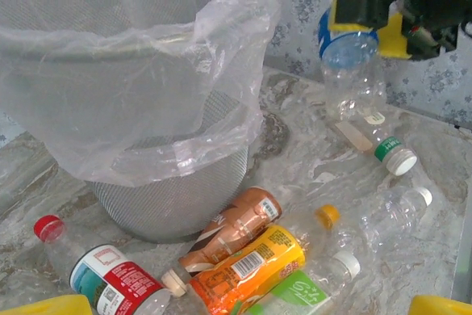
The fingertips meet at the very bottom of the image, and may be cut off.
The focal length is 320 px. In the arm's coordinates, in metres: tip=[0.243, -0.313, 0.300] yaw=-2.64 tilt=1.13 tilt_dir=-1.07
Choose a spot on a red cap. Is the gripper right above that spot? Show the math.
Red cap: at (45, 220)
Where the gripper would land: below the picture
Gap right in the picture ≈ -0.255 m
Gap up in the picture ≈ 0.190 m
Picture right, in the arm's axes = (cos(yaw), sin(yaw)) = (cos(-2.64), sin(-2.64)) = (-0.877, -0.481)
Picture up, in the arm's axes = (-sin(yaw), cos(yaw)) = (0.481, -0.877)
Move = gap right × picture right + gap up × picture up = -0.255 × (-0.877, -0.481) + 0.190 × (0.481, -0.877) = (0.315, -0.044) m
New position = tip + move = (0.243, -0.313) + (0.315, -0.044) = (0.558, -0.357) m
Distance to move = √(0.315² + (-0.044)²) = 0.318 m
Lined up (within 0.02 m)? 0.318 ≥ 0.02, so no
